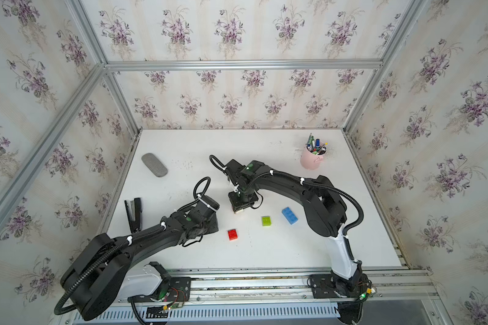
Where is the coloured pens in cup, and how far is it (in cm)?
(313, 145), 102.7 cm
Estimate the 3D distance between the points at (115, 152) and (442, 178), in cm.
131.0
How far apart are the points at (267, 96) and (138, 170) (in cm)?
72.0
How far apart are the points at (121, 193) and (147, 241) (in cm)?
56.2
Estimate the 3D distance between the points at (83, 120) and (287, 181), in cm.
78.6
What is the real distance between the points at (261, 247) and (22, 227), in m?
0.73
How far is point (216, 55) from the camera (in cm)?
96.0
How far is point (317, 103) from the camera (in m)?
1.16
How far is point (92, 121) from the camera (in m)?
0.90
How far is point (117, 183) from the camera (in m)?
1.05
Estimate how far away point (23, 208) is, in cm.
60.7
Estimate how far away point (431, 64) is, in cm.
76.7
